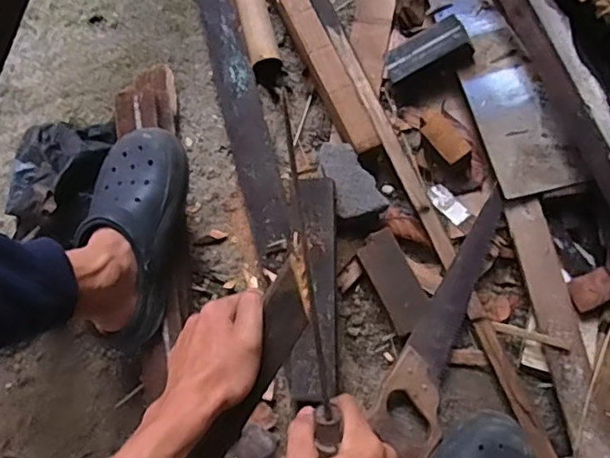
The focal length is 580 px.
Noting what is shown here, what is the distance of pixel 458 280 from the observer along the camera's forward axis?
0.78 metres

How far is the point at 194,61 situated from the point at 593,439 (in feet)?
2.50

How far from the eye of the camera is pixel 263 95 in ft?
2.96

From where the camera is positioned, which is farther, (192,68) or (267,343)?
(192,68)

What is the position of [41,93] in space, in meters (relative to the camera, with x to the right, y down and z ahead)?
(-0.421, -0.217, 0.908)

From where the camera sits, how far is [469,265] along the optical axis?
0.78m

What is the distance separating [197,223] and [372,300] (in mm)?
277

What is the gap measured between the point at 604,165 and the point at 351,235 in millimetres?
333

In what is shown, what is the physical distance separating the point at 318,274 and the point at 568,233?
0.35m

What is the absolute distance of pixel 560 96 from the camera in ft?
2.48

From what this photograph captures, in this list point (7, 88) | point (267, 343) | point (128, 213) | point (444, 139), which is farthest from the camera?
point (7, 88)

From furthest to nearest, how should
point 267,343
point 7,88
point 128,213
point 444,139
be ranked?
point 7,88 > point 444,139 > point 128,213 > point 267,343

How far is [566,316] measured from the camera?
74.4 cm

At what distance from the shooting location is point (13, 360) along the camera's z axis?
0.83m

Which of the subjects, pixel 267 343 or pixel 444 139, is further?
pixel 444 139

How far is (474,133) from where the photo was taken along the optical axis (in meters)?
0.84

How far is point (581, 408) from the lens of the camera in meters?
0.72

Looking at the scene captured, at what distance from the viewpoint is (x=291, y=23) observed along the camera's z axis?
34.16 inches

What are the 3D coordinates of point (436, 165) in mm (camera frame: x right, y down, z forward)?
(189, -93, 850)

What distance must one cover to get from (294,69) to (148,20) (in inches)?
10.05

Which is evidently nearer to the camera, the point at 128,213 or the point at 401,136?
the point at 128,213

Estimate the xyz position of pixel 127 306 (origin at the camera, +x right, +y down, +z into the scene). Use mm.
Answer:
(-208, 90, 681)

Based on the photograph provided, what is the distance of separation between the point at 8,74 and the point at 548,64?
2.645 feet
